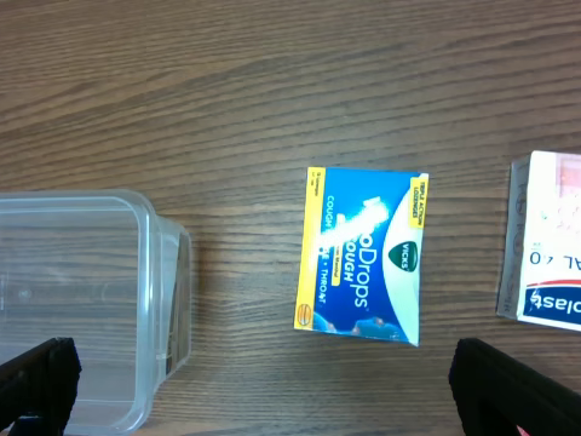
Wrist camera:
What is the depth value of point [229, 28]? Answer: 32.7 cm
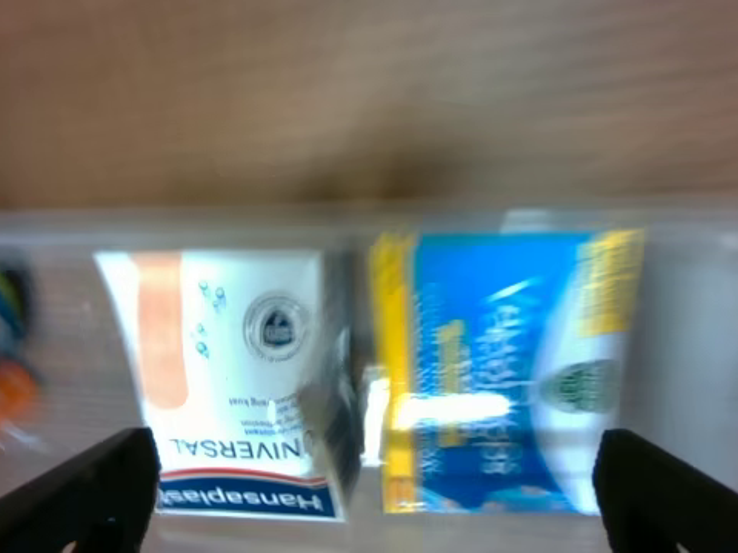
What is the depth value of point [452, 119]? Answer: 18.5 cm
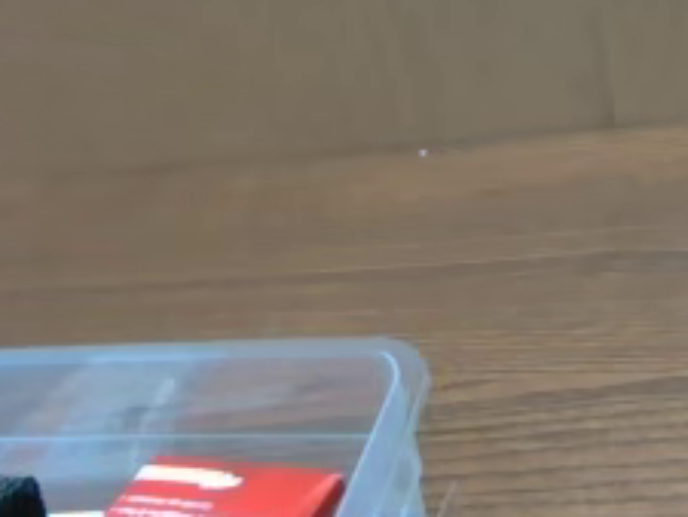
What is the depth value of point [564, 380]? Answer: 41.9 cm
